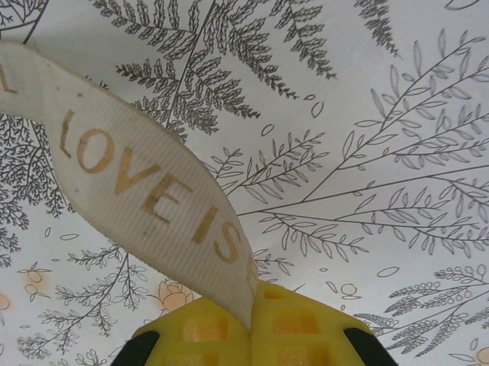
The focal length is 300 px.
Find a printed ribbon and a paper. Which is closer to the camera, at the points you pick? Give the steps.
Printed ribbon: pixel (131, 179), depth ≈ 6.4 cm
Paper: pixel (369, 224), depth ≈ 10.6 cm
Depths: 6.4 < 10.6
Closer to the camera: printed ribbon
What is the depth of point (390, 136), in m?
0.094
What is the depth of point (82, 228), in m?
0.123
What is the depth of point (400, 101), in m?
0.089
